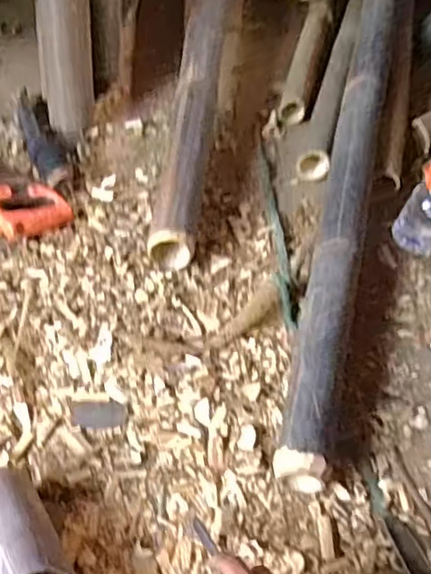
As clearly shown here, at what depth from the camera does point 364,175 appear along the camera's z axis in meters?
1.015

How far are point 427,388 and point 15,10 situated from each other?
109.2 centimetres

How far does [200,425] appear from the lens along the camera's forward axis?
77.1 cm

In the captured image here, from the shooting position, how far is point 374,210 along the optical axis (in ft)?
3.421

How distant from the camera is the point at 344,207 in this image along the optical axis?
0.955 m

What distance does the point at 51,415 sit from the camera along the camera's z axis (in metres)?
0.745

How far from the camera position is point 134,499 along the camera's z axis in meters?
0.685

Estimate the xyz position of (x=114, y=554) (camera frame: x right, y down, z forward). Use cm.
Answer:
(-10.9, 29.6, 63.4)

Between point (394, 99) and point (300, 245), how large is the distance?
323 millimetres

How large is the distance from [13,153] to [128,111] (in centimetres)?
22.9

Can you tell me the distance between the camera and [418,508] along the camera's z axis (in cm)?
73.9

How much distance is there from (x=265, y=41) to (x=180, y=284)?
0.651 meters

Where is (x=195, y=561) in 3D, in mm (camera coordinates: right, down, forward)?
(-18, 304, 644)

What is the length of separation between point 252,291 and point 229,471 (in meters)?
0.294

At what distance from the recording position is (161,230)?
36.17 inches

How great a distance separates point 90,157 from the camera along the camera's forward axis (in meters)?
1.104

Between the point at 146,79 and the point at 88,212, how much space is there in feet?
2.074

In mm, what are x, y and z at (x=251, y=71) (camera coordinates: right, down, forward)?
(51, -378, 1318)
